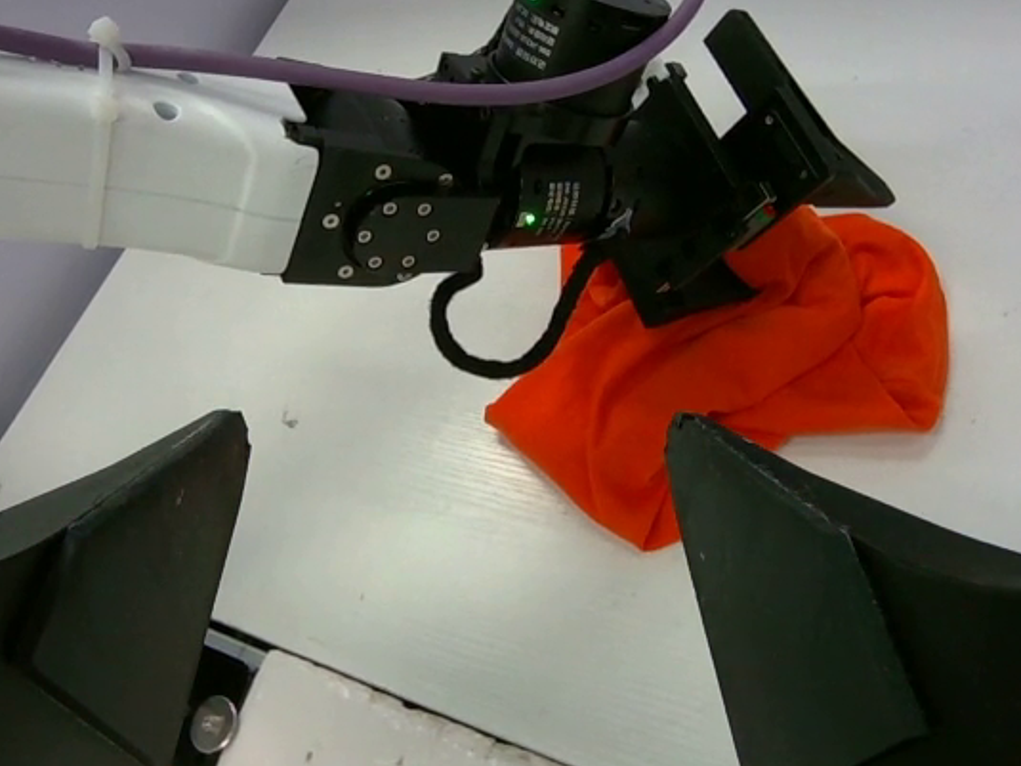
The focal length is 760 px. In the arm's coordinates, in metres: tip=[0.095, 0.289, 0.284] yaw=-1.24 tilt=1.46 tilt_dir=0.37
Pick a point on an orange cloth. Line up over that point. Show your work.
Orange cloth: pixel (836, 348)
Where the gripper would land: (656, 673)
Gap right in the picture ≈ 0.123 m
Gap up in the picture ≈ 0.155 m
Picture right, in the arm's axes = (cos(yaw), sin(yaw)) = (cos(-1.24), sin(-1.24)) = (0.325, -0.946)
Picture up, in the arm's axes = (-sin(yaw), cos(yaw)) = (0.946, 0.325)
Move = gap right × picture right + gap up × picture up = 0.123 × (0.325, -0.946) + 0.155 × (0.946, 0.325) = (0.187, -0.066) m
Goal = tip + move = (0.095, 0.289) + (0.187, -0.066) = (0.282, 0.223) m
Distance to move = √(0.187² + (-0.066)²) = 0.198 m
Lined up already (within 0.02 m)? 0.198 ≥ 0.02, so no
